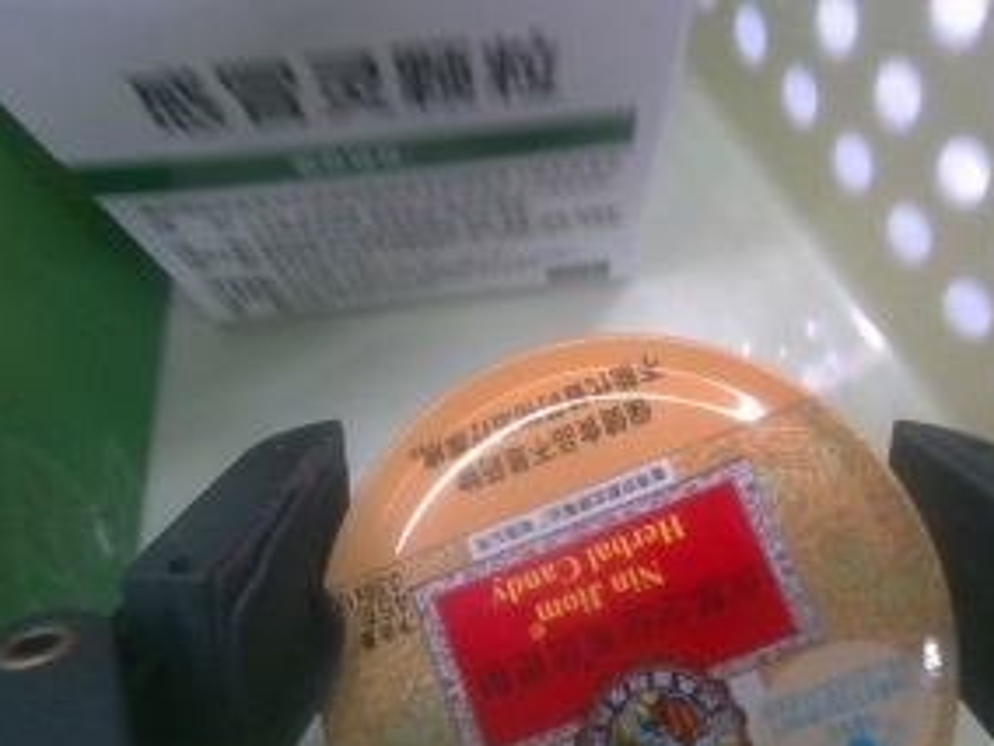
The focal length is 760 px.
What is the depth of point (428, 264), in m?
0.123
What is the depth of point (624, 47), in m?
0.084
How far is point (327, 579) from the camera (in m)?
0.076
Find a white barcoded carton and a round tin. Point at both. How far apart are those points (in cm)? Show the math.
White barcoded carton: at (344, 152), depth ≈ 9.4 cm
Round tin: at (638, 586), depth ≈ 7.3 cm
Offset across the image ≈ 6.0 cm
Depth offset = 9.4 − 7.3 = 2.1 cm
Straight-line distance = √(offset across the image² + depth offset²) = √(6.0² + 2.1²) = 6.4 cm
